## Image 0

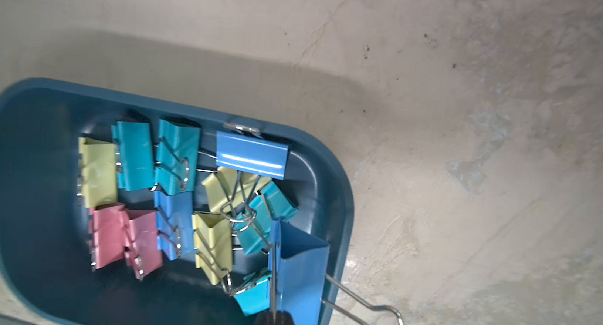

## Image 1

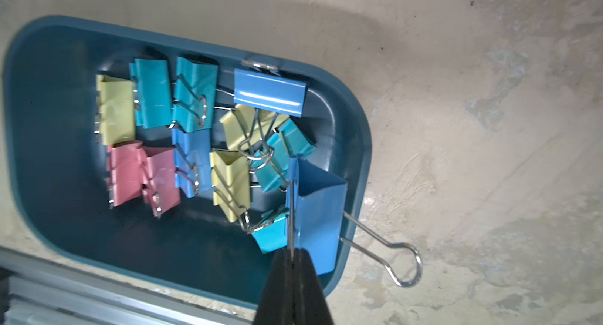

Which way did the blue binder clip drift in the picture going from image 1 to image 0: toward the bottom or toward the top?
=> Toward the bottom
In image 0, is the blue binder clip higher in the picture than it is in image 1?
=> No
